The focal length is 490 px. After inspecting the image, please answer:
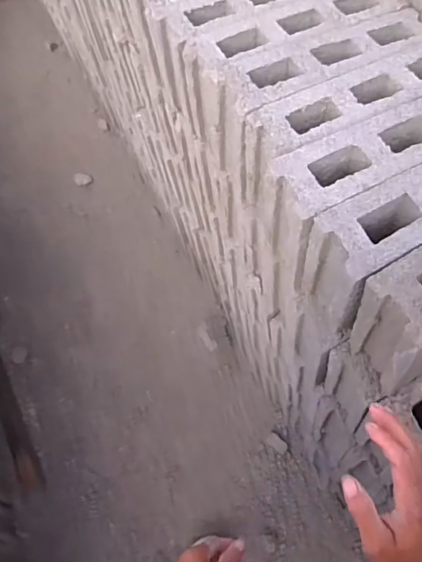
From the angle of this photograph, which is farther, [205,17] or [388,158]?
[205,17]

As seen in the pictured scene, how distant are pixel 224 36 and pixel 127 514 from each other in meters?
1.219

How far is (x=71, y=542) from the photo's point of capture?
1423mm

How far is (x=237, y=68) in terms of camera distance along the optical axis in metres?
0.704

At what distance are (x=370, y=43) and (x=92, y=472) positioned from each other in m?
1.298

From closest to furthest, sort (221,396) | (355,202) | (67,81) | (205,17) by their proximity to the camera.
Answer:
(355,202)
(205,17)
(221,396)
(67,81)

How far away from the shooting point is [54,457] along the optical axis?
1.509 meters

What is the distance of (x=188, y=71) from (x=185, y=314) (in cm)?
100.6

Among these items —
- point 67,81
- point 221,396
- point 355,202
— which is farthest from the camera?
point 67,81

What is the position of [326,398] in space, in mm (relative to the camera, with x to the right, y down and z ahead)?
(215, 212, 889)

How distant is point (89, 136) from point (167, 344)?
100.6 centimetres

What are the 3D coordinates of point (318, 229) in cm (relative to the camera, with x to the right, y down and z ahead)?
(13.2, -6.2, 57.8)

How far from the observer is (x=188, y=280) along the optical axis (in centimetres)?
178.4

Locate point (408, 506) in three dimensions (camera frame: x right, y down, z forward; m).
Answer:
(0.176, 0.199, 0.425)

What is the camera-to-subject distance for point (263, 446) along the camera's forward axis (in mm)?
1452

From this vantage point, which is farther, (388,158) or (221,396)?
(221,396)

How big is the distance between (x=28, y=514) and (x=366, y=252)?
1.286 m

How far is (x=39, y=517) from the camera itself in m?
1.458

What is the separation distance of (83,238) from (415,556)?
1.698 meters

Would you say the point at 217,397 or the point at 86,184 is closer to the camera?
the point at 217,397

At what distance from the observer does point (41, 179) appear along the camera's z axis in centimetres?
204.0

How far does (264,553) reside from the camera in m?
1.310

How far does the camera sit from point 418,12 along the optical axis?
0.773 meters
